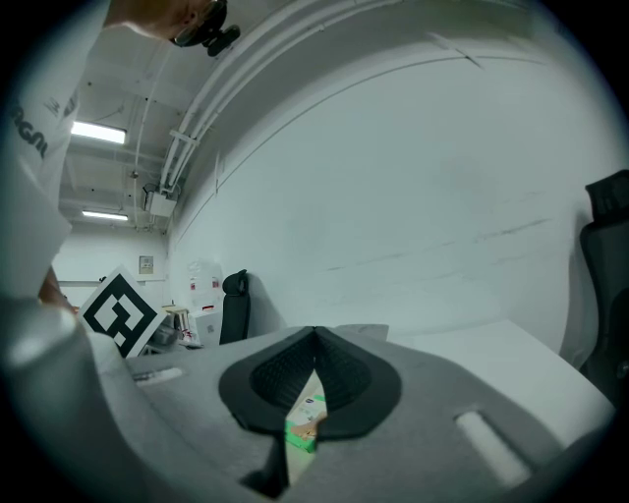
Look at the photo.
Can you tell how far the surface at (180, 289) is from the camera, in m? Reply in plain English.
The camera is separated from the surface at (180, 289) by 2.285 m.
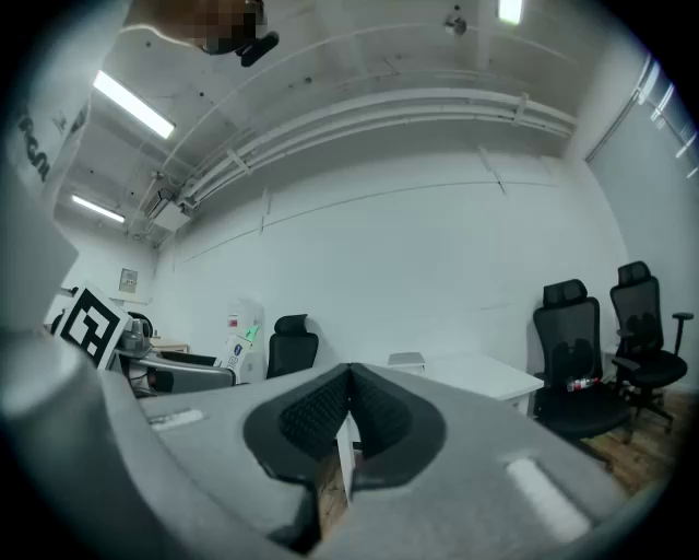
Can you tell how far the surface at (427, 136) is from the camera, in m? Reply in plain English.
The camera is separated from the surface at (427, 136) by 1.422 m.
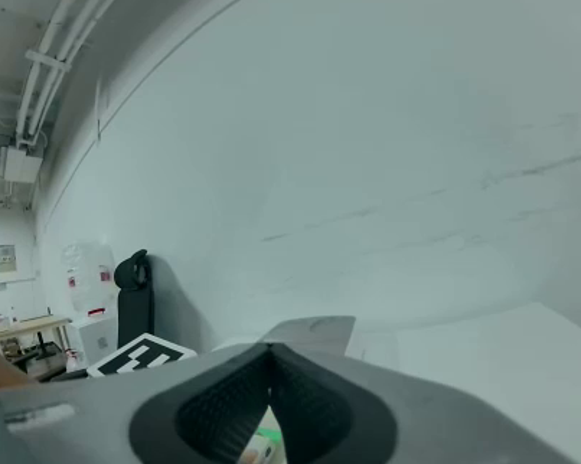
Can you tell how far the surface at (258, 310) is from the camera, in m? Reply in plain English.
The camera is separated from the surface at (258, 310) by 0.677 m.
